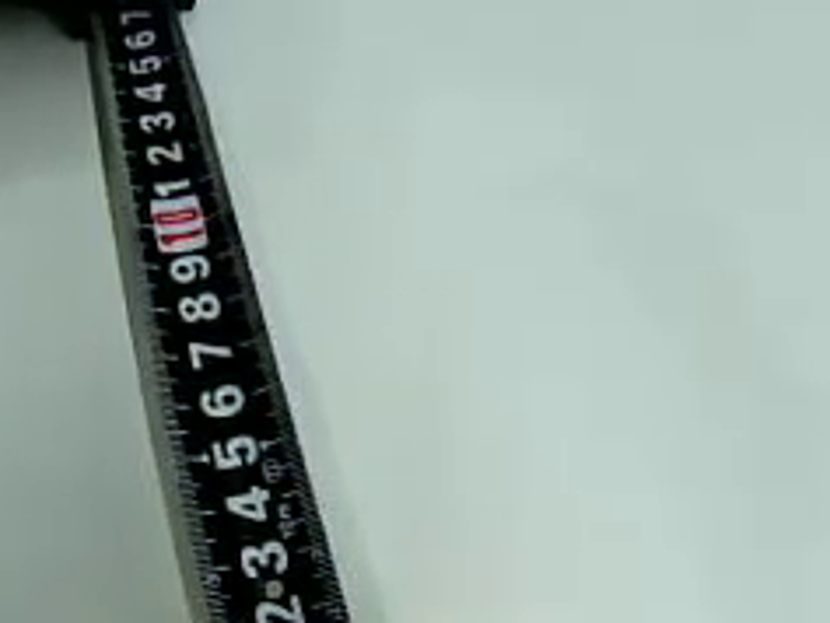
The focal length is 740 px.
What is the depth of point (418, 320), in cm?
15.5
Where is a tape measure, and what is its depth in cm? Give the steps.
Location: (239, 488)
Endpoints: (145, 393), (274, 358)
Apparent size = √((274 - 145)² + (393 - 358)²) = 134 px
Physical size ≈ 2.4 cm
Distance from the camera = focal length · physical size / apparent size = 740 · 2.4 / 134 = 13.3 cm
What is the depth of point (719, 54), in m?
0.18
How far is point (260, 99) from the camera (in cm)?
17.9
